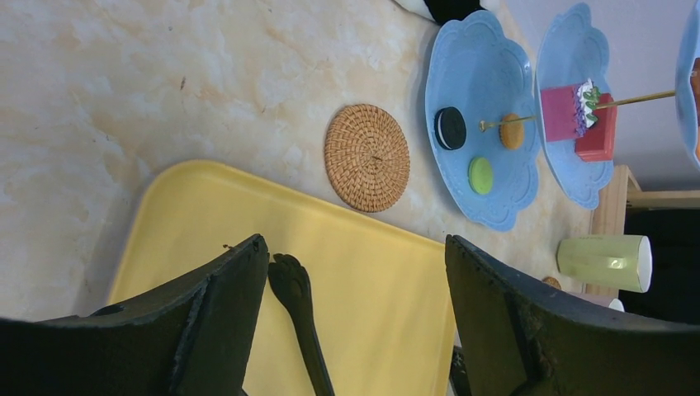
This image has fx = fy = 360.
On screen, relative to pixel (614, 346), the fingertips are higher.
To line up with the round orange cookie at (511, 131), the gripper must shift right.
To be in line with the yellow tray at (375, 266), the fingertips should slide 1.7cm to the right.
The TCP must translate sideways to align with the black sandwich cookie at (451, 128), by 10.2cm to the right.
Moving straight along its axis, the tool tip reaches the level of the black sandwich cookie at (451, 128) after 22.2cm.
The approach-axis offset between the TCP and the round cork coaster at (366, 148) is 15.6cm.
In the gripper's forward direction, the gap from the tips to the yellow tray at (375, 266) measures 7.6cm.
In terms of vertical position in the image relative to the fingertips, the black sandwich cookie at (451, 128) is further up.
